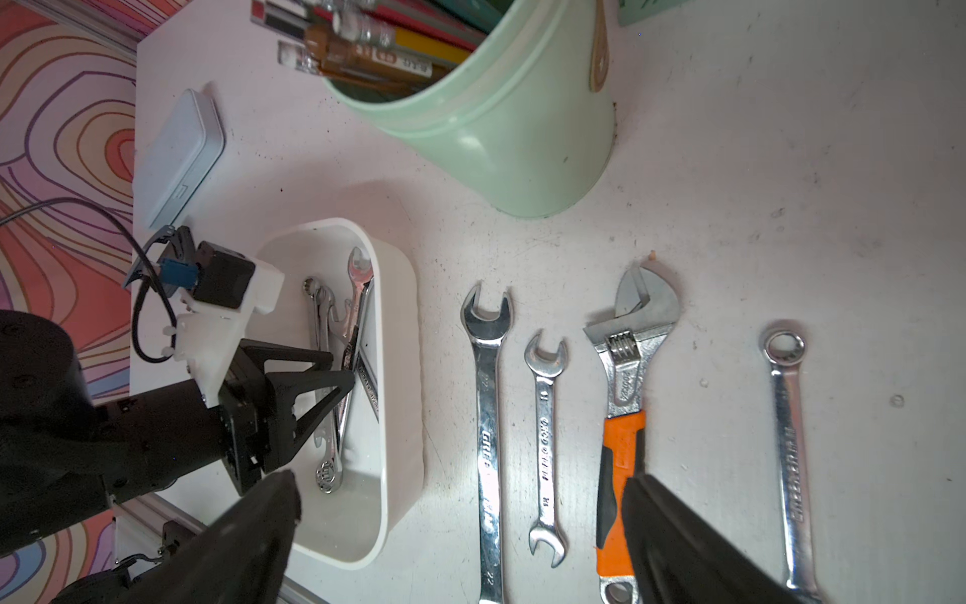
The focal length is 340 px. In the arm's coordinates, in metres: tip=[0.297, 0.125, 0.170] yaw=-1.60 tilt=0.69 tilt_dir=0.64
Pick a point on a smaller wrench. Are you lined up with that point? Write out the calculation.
Smaller wrench: pixel (783, 345)
Spot straight below the gripper: (574, 393)
Gap right in the picture: about 0.113 m
Gap up in the picture: about 0.035 m
Picture right, in the arm's axes = (cos(yaw), sin(yaw)) = (cos(-1.60), sin(-1.60)) = (-0.029, -1.000)
Picture up, in the arm's axes = (-sin(yaw), cos(yaw)) = (1.000, -0.029)
Move = gap right * picture right + gap up * picture up = 0.113 * (-0.029, -1.000) + 0.035 * (1.000, -0.029) = (0.032, -0.114) m
Target = tip + move = (0.297, 0.125) + (0.032, -0.114) = (0.329, 0.011) m
Distance to move = sqrt(0.032^2 + (-0.114)^2) = 0.118 m
Lined up (within 0.02 m)? 0.118 >= 0.02, so no
